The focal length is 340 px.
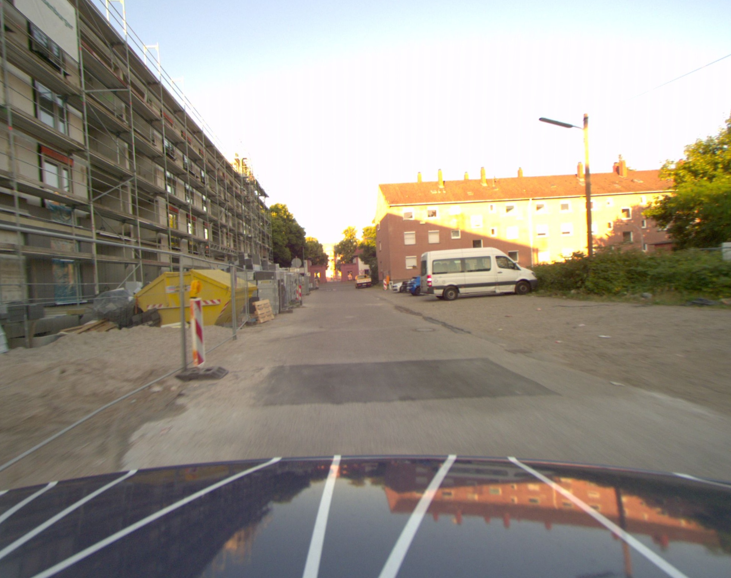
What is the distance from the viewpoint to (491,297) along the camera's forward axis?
1774cm

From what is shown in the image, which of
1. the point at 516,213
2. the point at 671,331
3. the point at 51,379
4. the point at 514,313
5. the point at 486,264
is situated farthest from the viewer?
the point at 516,213

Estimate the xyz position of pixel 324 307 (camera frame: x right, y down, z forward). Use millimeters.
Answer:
(-2420, 1065, 19374)

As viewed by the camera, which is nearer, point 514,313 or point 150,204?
point 514,313

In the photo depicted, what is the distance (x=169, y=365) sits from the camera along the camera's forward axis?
6.60 metres

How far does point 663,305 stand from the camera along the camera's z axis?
11.4 meters

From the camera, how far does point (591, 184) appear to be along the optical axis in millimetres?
43315

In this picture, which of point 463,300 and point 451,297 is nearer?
point 463,300

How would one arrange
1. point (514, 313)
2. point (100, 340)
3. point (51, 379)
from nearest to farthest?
point (51, 379)
point (100, 340)
point (514, 313)

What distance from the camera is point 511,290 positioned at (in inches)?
740

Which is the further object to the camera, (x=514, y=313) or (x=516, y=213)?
(x=516, y=213)

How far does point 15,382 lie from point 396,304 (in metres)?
15.6

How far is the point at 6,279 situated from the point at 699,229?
32.1m

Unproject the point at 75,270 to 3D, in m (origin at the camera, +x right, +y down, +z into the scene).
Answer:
(-10.83, -0.68, 11.74)

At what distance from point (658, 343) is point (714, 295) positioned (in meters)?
6.22

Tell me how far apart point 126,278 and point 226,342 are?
9.82m

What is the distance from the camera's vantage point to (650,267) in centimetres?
1396

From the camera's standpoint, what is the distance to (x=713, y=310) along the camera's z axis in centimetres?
1009

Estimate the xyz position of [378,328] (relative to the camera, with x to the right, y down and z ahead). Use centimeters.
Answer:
(33, 120, 1042)

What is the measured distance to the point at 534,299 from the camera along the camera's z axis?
15.4 metres

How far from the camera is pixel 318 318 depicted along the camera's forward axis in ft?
46.6

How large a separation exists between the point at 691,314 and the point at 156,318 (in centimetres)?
1590

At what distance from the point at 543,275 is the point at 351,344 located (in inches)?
546
